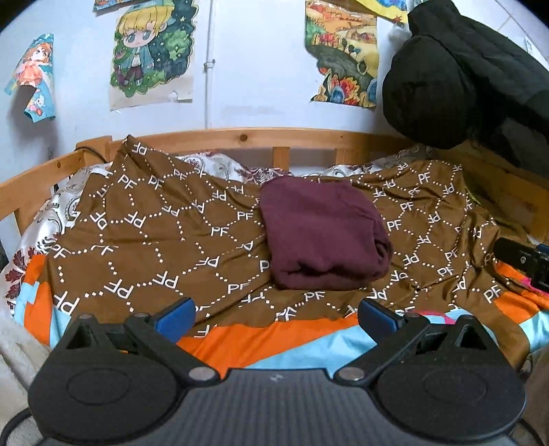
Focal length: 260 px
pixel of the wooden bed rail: (261, 137)
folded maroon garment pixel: (323, 237)
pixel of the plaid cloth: Not in this picture
